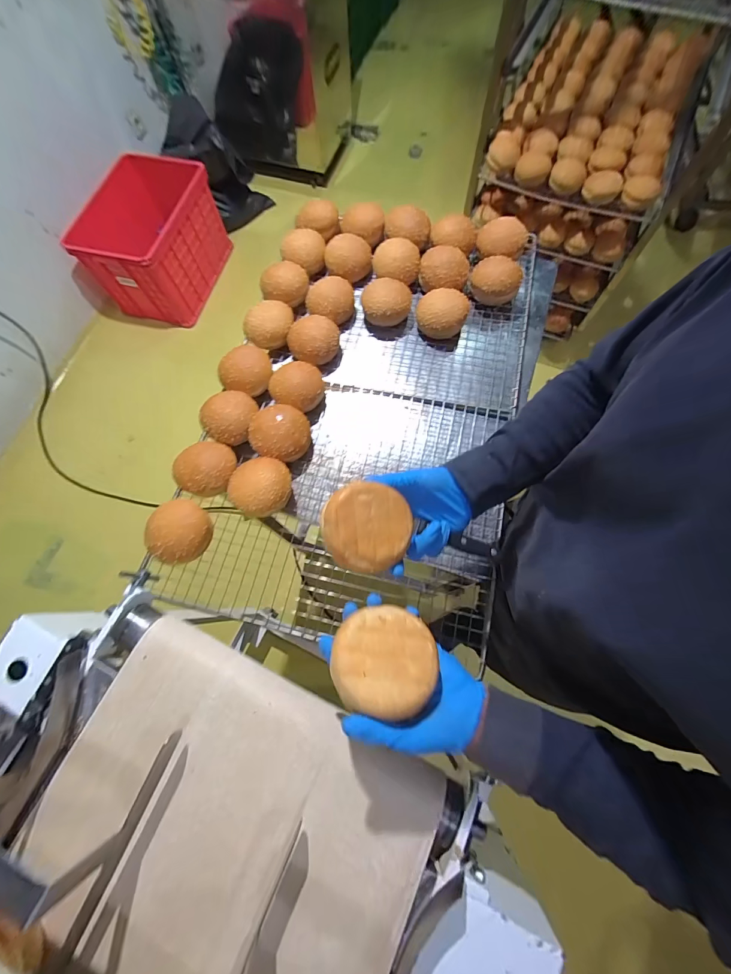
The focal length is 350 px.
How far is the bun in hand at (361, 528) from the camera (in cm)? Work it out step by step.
Endpoints: (365, 481), (365, 575)
Real span ≈ 9.7 cm
Span in the image = 575 − 481 = 94 px
Distance = focal length × real span ÷ span in the image = 350 × 9.7 ÷ 94 = 36.1 cm
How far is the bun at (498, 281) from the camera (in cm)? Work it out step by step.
Endpoints: (468, 281), (522, 281)
Real span ≈ 10.3 cm
Span in the image = 522 − 468 = 54 px
Distance = focal length × real span ÷ span in the image = 350 × 10.3 ÷ 54 = 66.8 cm
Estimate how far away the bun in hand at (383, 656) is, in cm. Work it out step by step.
Endpoints: (383, 604), (384, 722)
Real span ≈ 10.7 cm
Span in the image = √((384 − 383)² + (722 − 604)²) = 118 px
Distance = focal length × real span ÷ span in the image = 350 × 10.7 ÷ 118 = 31.7 cm
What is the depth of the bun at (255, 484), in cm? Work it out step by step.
Endpoints: (226, 487), (291, 487)
Real span ≈ 10.3 cm
Span in the image = 291 − 226 = 65 px
Distance = focal length × real span ÷ span in the image = 350 × 10.3 ÷ 65 = 55.5 cm
